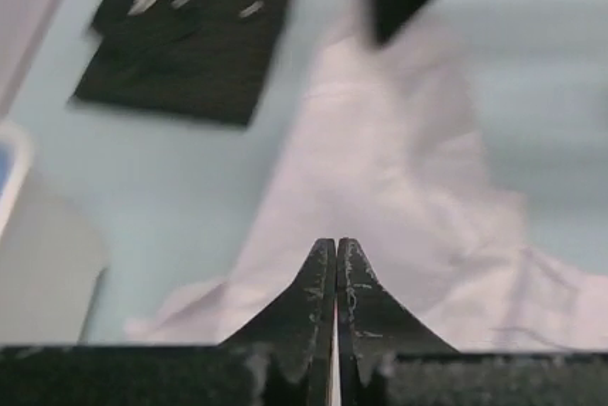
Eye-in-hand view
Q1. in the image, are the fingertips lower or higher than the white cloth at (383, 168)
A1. lower

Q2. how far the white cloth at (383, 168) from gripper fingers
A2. 240 millimetres

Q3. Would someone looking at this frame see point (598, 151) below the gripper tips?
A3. no

